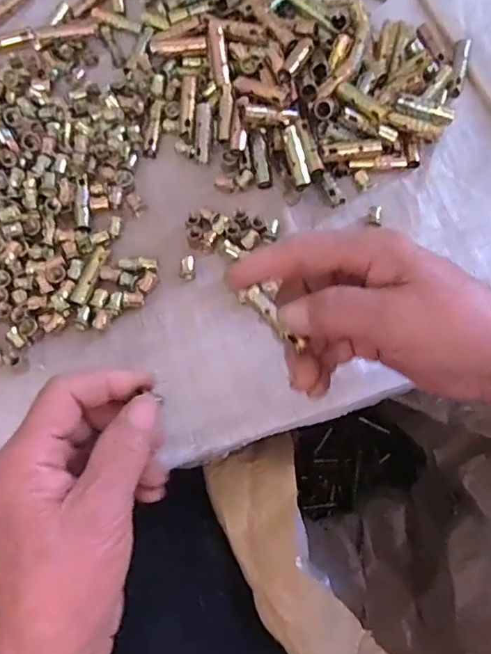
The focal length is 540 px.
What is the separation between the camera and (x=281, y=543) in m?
0.308

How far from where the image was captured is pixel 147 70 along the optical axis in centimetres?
39.2

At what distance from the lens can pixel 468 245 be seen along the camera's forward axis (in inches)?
13.96

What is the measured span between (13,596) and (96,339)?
0.537 ft

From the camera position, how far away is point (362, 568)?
516mm

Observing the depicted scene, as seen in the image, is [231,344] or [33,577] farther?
[231,344]

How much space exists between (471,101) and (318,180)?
5.19 inches

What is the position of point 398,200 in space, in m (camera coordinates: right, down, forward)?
(0.105, -0.087, 0.369)

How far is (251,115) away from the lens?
367 millimetres

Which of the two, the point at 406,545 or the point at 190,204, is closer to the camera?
the point at 190,204

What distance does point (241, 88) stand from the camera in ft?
1.223

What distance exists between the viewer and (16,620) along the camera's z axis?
210 mm

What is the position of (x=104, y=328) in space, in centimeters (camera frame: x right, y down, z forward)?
(-8.8, 0.1, 34.1)

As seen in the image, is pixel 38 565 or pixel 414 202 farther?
pixel 414 202

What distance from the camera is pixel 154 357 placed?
0.342 meters

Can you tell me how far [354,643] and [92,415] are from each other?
0.206m

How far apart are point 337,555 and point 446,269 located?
0.349 meters

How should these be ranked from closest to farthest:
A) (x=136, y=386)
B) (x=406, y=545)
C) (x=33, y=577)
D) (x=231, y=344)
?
(x=33, y=577), (x=136, y=386), (x=231, y=344), (x=406, y=545)

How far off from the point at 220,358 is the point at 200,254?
7.1 centimetres

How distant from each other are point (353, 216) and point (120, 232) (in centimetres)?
15.7

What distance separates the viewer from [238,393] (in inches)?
13.08

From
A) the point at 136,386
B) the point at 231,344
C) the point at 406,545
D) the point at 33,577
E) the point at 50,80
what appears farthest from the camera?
the point at 406,545

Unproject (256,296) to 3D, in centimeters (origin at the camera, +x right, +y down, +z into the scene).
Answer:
(0.6, -1.6, 27.7)
